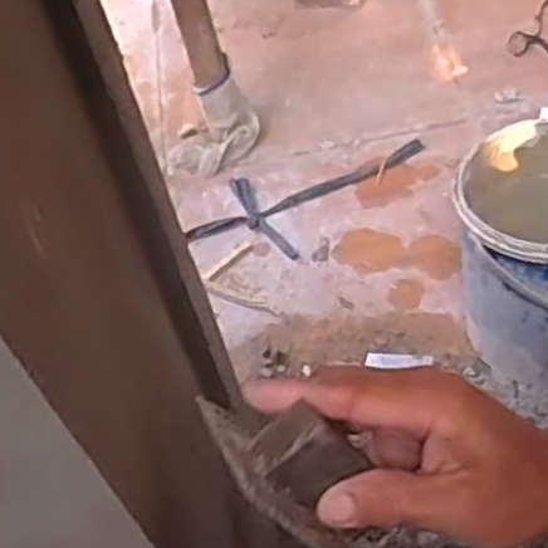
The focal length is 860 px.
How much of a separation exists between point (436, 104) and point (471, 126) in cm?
6.7

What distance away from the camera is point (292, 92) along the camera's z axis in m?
1.175

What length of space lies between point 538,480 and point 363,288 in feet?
1.937

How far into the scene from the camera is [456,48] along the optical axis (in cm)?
115.6

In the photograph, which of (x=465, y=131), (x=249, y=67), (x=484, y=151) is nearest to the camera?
(x=484, y=151)

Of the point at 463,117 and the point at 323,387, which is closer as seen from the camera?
the point at 323,387

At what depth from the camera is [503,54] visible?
44.21 inches

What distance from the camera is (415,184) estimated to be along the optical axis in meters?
1.016

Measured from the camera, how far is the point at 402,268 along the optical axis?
941 mm

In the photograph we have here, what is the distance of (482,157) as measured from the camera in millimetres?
806

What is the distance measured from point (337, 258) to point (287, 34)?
428mm

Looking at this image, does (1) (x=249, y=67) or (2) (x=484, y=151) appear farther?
(1) (x=249, y=67)

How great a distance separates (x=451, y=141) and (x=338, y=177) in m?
0.146

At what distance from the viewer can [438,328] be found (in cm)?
87.1

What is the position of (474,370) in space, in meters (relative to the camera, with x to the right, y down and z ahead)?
(0.199, 0.095, 0.839)

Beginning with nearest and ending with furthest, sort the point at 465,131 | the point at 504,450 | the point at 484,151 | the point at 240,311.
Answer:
the point at 504,450, the point at 484,151, the point at 240,311, the point at 465,131

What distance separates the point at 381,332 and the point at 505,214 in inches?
6.82

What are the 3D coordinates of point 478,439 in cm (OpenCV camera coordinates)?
(8.2, 6.7, 33.9)

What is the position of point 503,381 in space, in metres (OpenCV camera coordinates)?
(0.221, 0.103, 0.807)

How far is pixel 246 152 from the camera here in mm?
1081

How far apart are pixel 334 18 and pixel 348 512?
3.310ft

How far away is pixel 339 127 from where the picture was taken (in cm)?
109.8

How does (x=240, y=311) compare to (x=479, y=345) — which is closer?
(x=479, y=345)
